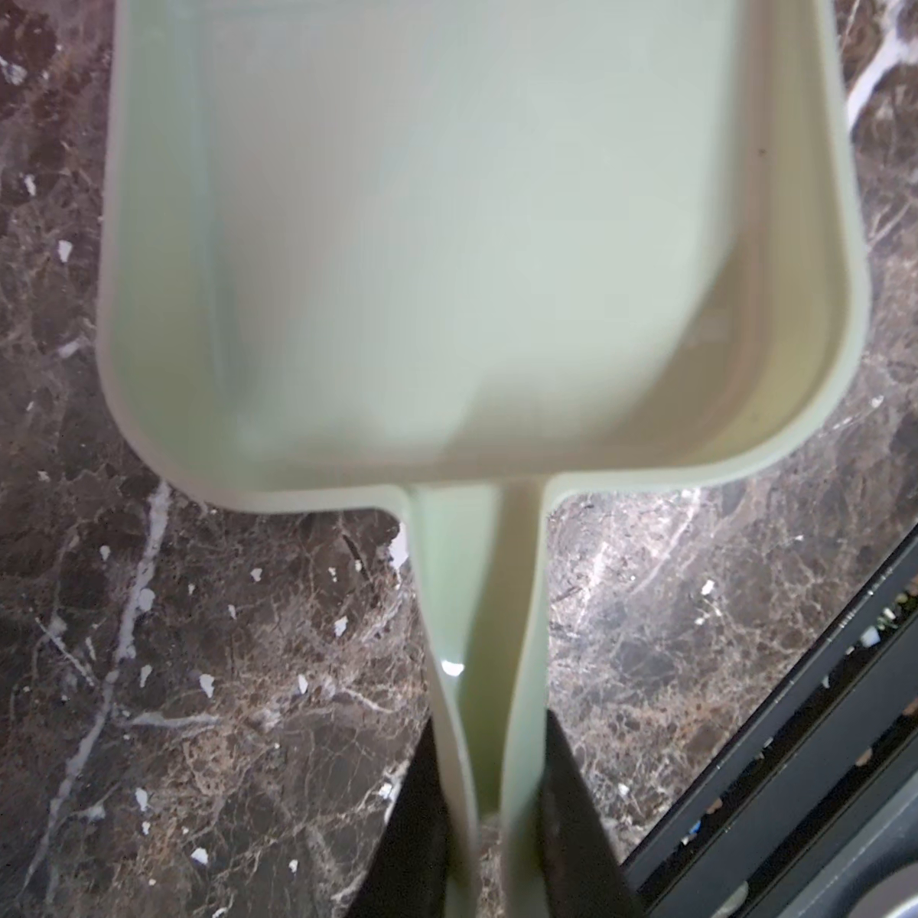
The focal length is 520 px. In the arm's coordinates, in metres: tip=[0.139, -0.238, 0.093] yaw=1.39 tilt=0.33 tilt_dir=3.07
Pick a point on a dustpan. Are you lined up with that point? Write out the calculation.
Dustpan: at (483, 272)
Where the gripper would land: (495, 565)
Offset right in the picture ≈ -0.001 m
Offset up in the picture ≈ 0.081 m
Picture right, in the arm's axes = (cos(yaw), sin(yaw)) = (cos(1.39), sin(1.39)) = (0.180, 0.984)
Picture up, in the arm's axes = (-sin(yaw), cos(yaw)) = (-0.984, 0.180)
Move = offset right · picture right + offset up · picture up = -0.001 · (0.180, 0.984) + 0.081 · (-0.984, 0.180) = (-0.080, 0.014) m
Target = tip + move = (0.139, -0.238) + (-0.080, 0.014) = (0.059, -0.224) m
Length of the move = √((-0.080)² + 0.014²) = 0.081 m
Lined up (within 0.02 m)? 0.081 ≥ 0.02, so no
